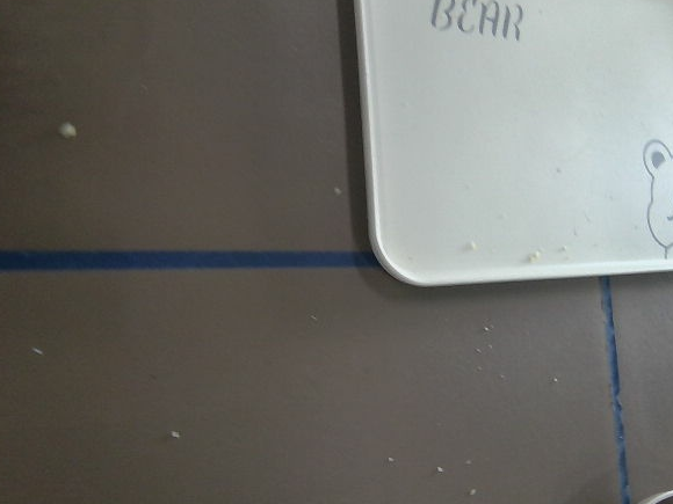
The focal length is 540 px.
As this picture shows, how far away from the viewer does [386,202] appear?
33.4 cm

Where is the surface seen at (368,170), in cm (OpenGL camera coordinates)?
(2.0, 5.0, -33.1)

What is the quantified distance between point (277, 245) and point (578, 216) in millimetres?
232

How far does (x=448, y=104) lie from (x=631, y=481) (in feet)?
0.982

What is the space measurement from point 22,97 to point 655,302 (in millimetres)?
445

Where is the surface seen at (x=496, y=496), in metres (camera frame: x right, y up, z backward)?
(0.101, -0.154, -0.337)

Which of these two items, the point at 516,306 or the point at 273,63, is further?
the point at 516,306

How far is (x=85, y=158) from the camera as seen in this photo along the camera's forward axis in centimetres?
27.2

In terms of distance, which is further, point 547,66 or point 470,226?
point 547,66

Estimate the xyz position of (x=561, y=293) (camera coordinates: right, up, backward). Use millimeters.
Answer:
(160, -30, -382)

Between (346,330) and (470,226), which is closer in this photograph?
(346,330)

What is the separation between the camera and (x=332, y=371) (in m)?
0.307

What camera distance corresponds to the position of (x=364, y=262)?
324 mm

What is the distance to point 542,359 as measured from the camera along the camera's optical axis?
367 mm

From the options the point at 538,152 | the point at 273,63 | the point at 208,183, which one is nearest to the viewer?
the point at 208,183

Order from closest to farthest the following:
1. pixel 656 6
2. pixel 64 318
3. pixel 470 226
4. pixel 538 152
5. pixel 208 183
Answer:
pixel 64 318
pixel 208 183
pixel 470 226
pixel 538 152
pixel 656 6

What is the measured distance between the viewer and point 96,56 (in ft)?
0.925

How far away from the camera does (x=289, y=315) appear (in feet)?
0.989

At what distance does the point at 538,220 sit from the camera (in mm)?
381

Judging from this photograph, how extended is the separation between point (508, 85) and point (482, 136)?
50mm

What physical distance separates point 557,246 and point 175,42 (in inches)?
11.17

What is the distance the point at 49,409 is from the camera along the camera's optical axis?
0.250m

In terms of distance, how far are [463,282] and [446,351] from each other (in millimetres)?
45
